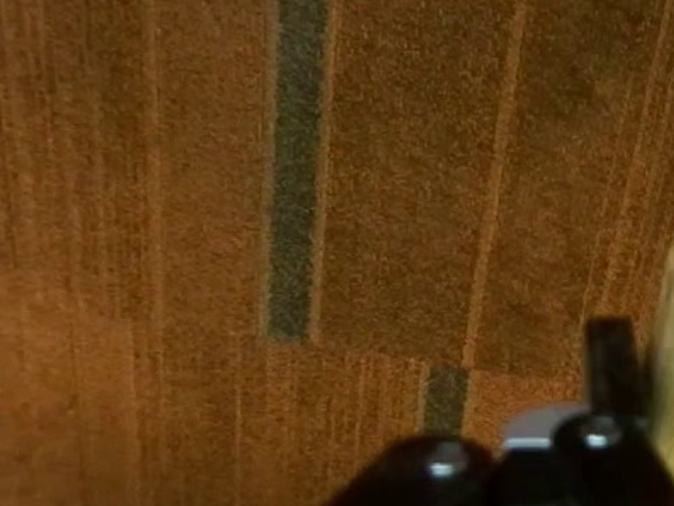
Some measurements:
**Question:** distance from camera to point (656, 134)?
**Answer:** 0.979 metres, roughly.

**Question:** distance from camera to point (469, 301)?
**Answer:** 1.112 metres, roughly.

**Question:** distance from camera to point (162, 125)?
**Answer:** 1.091 metres, roughly.

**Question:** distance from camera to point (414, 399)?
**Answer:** 1.189 metres, roughly.

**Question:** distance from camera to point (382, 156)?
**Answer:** 1.054 metres, roughly.

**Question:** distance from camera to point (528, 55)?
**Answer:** 0.972 metres, roughly.

